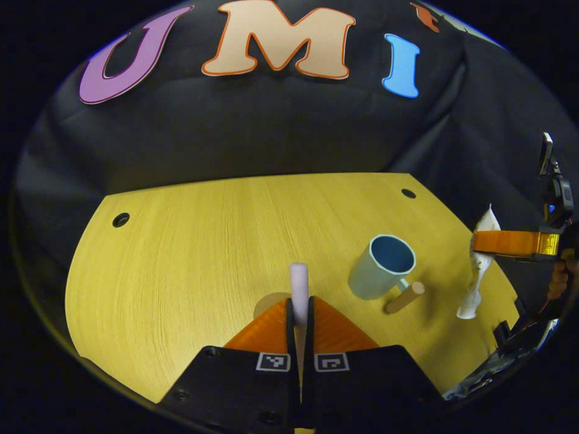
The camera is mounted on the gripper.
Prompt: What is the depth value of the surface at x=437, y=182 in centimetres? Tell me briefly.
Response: Looks like 69.7 cm.

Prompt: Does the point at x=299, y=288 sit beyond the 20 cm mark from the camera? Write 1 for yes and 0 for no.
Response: 0

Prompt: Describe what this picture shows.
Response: A fisheye view shows a black and orange gripper over a yellowish wood-look table with a light blue mug, while a second gripper at the right holds a whitish item and big colourful letters hang on a dark cloth behind.

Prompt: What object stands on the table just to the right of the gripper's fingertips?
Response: A light blue mug

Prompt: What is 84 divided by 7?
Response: 12

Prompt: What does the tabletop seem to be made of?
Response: It seems to be made of wood or a wood-look laminate.

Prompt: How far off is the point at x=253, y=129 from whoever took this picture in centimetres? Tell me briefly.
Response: Roughly 42.6 cm from the viewpoint.

